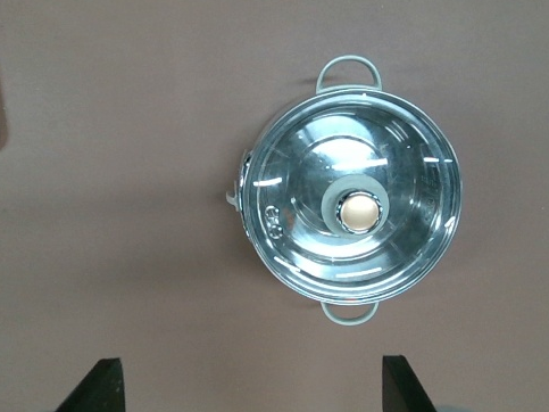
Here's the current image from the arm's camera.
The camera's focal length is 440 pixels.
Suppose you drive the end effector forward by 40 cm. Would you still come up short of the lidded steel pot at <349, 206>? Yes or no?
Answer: no
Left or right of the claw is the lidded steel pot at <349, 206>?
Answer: Going by the photo, right.
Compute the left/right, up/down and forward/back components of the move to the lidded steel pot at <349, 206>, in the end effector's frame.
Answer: It's 8.0 cm right, 2.6 cm up and 27.5 cm forward.
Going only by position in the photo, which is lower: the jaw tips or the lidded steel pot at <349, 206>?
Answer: In the photo, the jaw tips appear lower than the lidded steel pot at <349, 206>.
